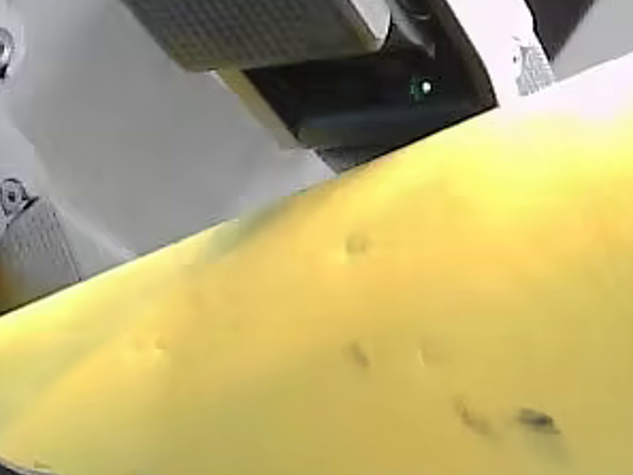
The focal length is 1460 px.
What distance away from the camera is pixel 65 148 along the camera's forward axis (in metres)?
2.723

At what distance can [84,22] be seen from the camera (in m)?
2.735

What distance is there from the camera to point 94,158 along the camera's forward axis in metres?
2.723

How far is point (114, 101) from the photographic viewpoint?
2729mm

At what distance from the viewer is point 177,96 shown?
2.733 metres

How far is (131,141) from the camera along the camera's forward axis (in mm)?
2725

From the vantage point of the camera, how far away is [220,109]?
107.63 inches

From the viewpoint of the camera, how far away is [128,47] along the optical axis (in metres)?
2.735
